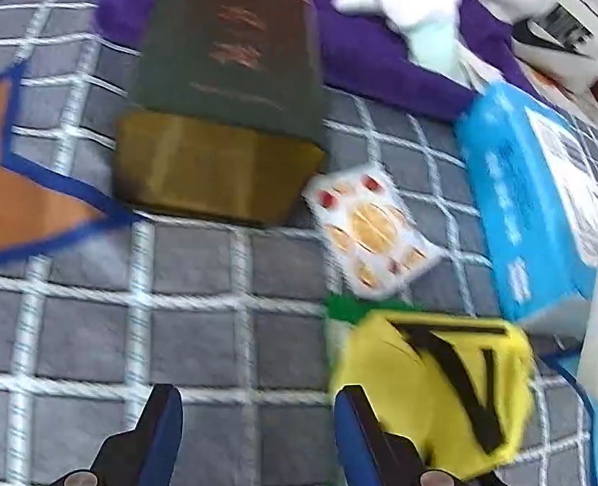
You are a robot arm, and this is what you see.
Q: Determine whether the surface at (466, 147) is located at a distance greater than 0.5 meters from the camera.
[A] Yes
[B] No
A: [B]
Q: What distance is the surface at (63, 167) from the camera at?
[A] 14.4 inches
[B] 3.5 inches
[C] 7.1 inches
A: [C]
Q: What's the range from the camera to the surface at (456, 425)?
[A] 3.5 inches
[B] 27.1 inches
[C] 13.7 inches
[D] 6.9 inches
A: [D]
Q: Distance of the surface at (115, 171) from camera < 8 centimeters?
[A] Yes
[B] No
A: [B]
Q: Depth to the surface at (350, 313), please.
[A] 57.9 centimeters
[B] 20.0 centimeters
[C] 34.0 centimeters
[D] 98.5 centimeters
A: [B]
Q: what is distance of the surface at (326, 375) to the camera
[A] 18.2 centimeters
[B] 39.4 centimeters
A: [A]
